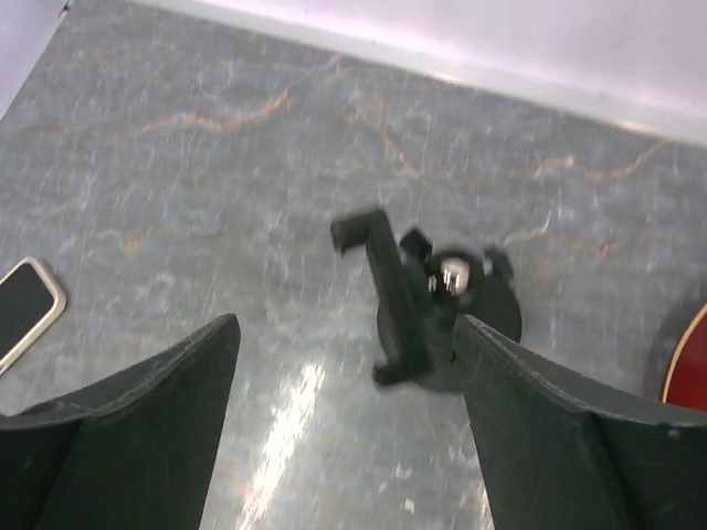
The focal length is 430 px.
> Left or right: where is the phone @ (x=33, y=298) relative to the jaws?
Left.
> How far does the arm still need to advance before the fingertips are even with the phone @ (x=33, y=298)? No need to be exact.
17 cm.
